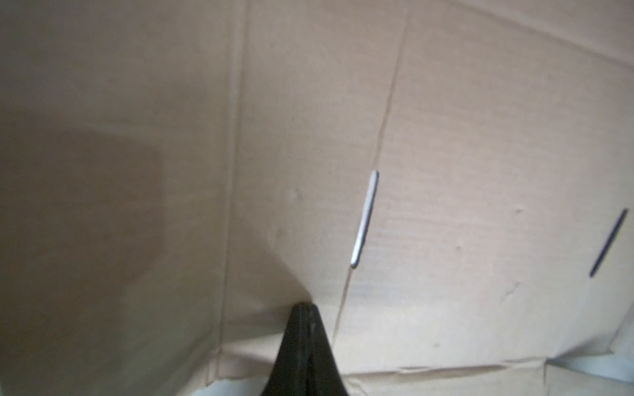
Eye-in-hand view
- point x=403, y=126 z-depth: 7.9 centimetres.
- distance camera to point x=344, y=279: 9.3 centimetres.
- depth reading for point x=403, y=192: 8.6 centimetres.
